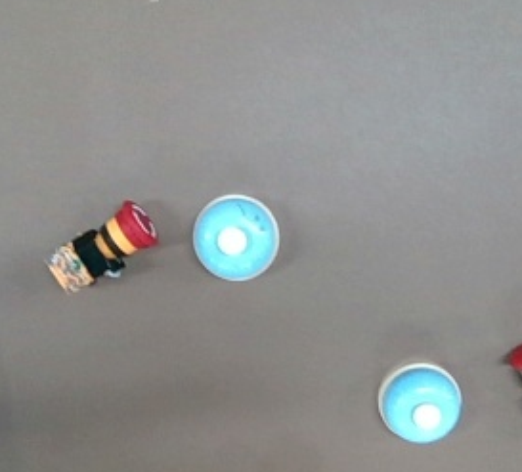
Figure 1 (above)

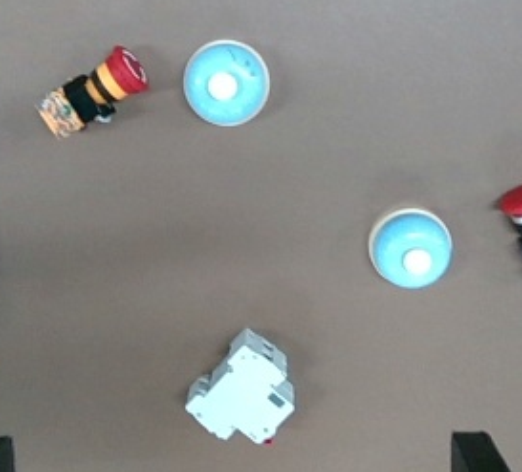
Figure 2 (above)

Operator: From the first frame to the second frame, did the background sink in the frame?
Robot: No
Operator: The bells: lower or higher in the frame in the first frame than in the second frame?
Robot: Lower
